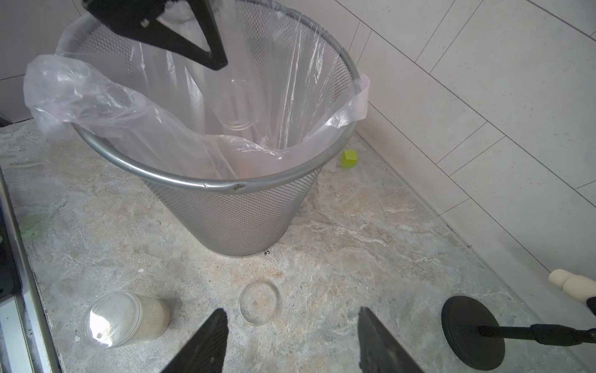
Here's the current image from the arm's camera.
Prompt: Suppose the image is a map with north at the top. Is the loose lid north of the liner?
1) no
2) yes
Response: 1

Prompt: If I pad the canvas so the liner ends up centred, which side needs no padding, right or left?
1) right
2) left
Response: 1

Prompt: An arrow drawn on the photo from the liner to the loose lid points which way horizontally, left or right?
1) right
2) left
Response: 1

Prompt: Which of the loose lid or the liner would a ball rolled straight from the camera at constant speed take longer to hit, if aimed at each in turn?
1) the loose lid
2) the liner
Response: 1

Prompt: Suppose you tipped the photo onto its side so its top edge faced right. Which of the liner or the loose lid would sit nearer the left edge?
1) the liner
2) the loose lid
Response: 2

